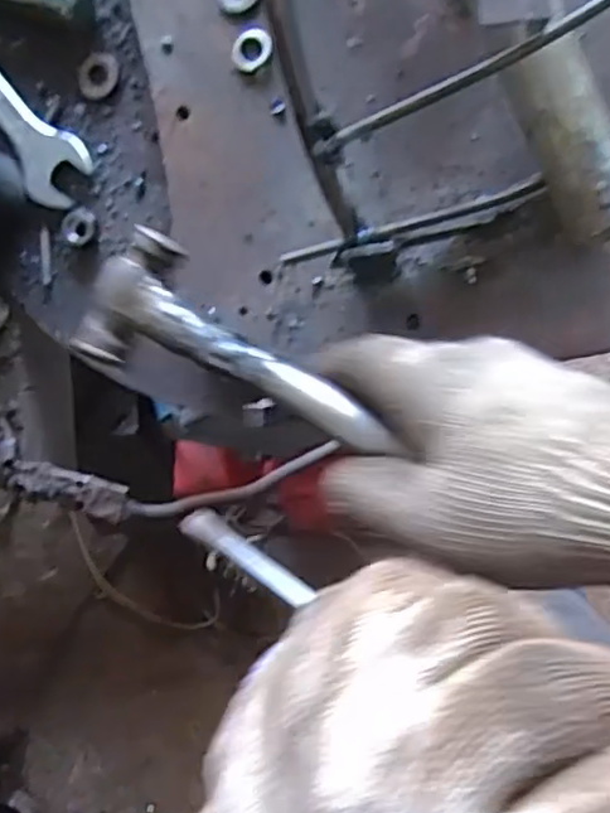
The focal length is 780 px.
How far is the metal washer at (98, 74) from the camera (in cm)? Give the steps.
Edges: (98, 52), (98, 102)
Physical size: about 2.8 cm
Apparent size = 102 - 52 = 50 px
Distance from the camera = focal length * physical size / apparent size = 780 * 2.8 / 50 = 43.7 cm
